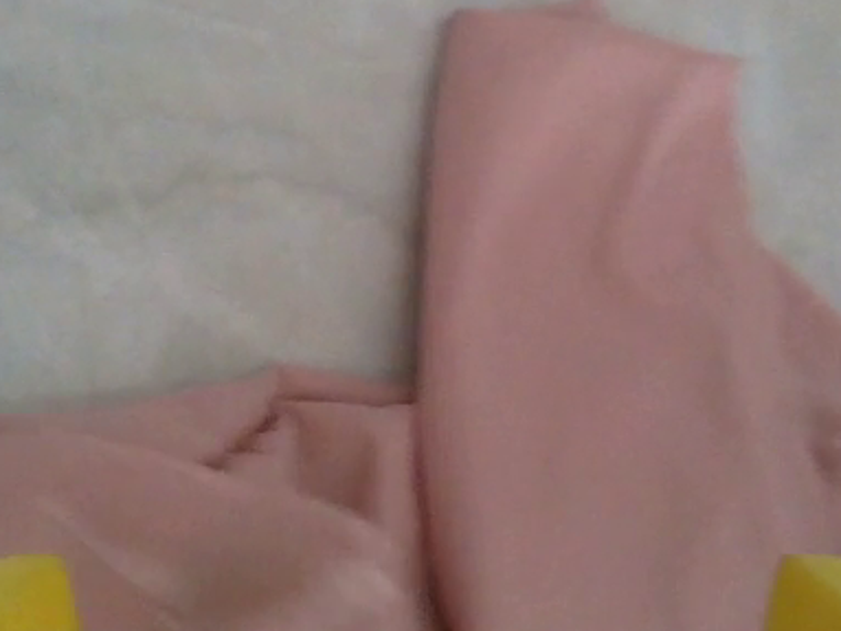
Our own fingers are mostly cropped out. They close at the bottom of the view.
Relative to the hand, does the pink cloth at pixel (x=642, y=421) fall on the left or right? Tell me briefly. Answer: The answer is right.
What's the remaining forward stroke to the pink cloth? Roughly is fine. Tell me briefly. Answer: Roughly 18 cm ahead of the tips.
